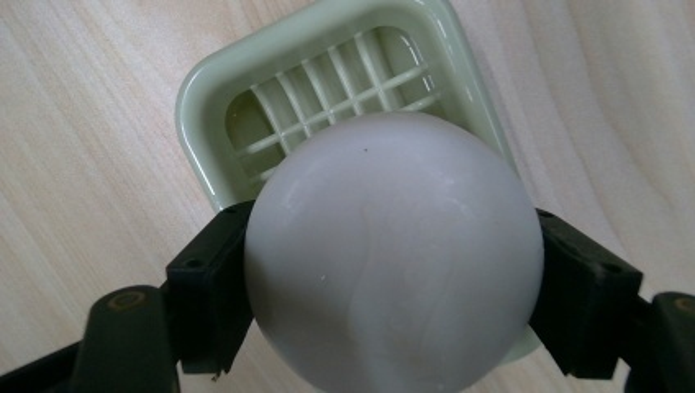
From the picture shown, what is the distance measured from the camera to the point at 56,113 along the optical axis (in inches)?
5.24

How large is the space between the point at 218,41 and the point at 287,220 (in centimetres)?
8.9

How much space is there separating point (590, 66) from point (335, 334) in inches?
4.92

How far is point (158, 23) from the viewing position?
125 mm

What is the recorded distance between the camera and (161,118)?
13.2cm

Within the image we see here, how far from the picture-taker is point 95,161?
136 millimetres

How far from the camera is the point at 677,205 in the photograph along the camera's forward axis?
132 mm

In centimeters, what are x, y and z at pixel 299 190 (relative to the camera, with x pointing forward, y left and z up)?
(6.8, 0.9, 0.1)

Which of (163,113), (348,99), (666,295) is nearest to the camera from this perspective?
(666,295)

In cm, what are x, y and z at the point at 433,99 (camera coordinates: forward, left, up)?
(10.7, -2.6, 2.9)

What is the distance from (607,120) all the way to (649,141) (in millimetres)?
18

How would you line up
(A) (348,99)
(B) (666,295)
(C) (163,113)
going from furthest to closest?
(C) (163,113), (A) (348,99), (B) (666,295)

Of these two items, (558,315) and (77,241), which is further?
(77,241)

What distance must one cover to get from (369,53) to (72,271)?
14.6 centimetres

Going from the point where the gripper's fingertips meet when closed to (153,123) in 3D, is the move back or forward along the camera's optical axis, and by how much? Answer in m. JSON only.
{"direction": "forward", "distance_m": 0.020}

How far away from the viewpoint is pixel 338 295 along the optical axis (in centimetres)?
6.9

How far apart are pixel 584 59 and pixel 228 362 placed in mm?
143

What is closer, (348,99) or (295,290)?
(295,290)

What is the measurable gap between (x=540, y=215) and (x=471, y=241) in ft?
0.109

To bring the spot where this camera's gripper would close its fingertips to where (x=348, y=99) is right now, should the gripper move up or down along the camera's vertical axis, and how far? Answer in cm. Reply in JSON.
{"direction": "up", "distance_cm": 3.7}

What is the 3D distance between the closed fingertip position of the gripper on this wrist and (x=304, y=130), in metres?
0.036

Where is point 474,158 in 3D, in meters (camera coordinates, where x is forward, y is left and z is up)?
(0.068, -0.024, 0.007)

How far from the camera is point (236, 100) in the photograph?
0.375 ft

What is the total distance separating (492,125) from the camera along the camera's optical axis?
97mm

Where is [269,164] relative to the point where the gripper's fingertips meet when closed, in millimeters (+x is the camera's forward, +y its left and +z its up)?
(6, 34, 17)

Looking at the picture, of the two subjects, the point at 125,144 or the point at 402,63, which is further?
the point at 125,144

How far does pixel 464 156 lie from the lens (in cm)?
6.7
